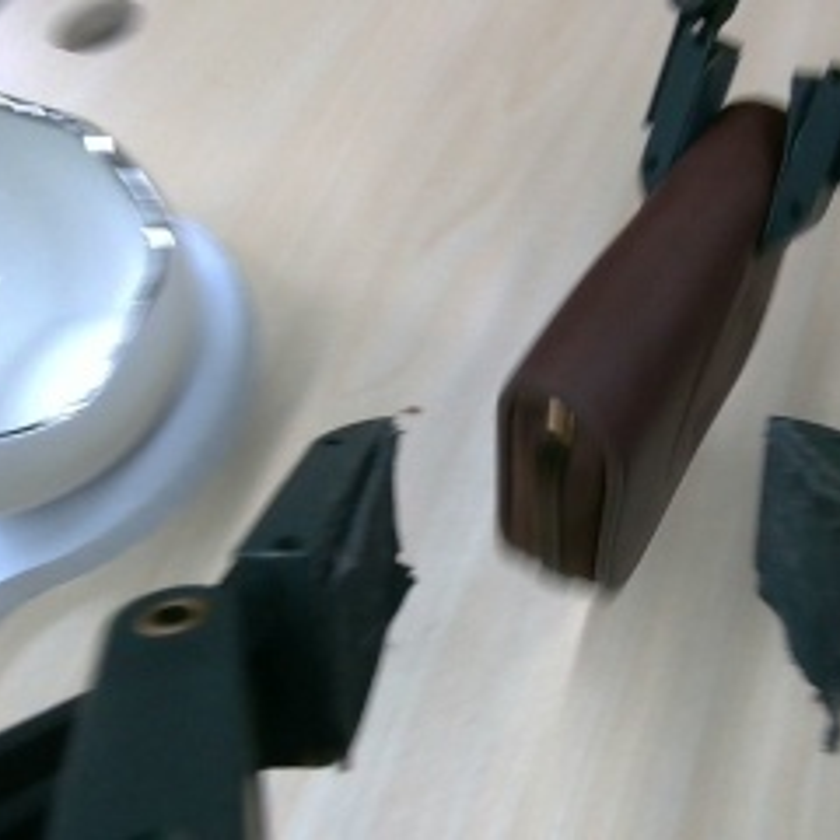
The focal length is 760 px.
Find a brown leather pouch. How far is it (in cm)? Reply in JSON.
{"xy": [628, 369], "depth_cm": 14.1}
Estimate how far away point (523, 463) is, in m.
0.146
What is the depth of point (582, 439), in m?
0.138
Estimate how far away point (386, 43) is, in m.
0.383
